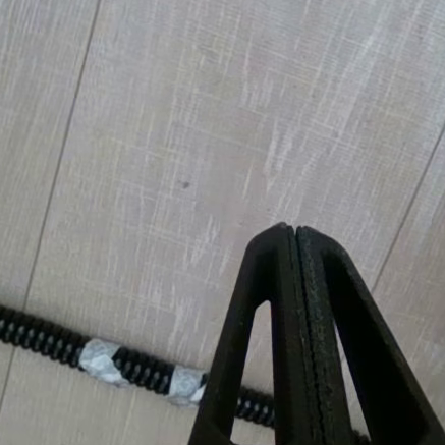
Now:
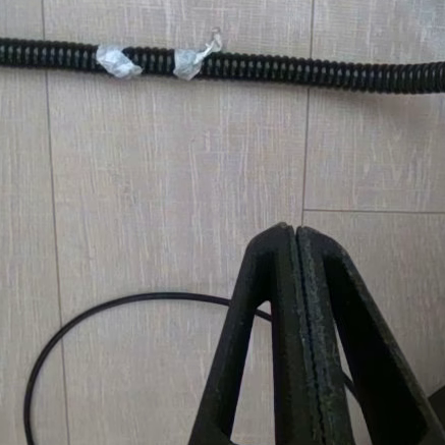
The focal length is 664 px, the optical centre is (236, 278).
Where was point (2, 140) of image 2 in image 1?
out of view
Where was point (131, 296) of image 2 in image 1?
out of view
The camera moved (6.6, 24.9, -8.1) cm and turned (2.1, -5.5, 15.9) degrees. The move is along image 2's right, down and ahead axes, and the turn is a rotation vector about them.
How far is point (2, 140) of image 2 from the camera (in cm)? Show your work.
Match in image 1: out of view, so can't triangulate
Depth by eye ≈ 54.0 cm
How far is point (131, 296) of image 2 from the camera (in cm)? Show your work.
Match in image 1: out of view, so can't triangulate
Depth by eye ≈ 58.2 cm
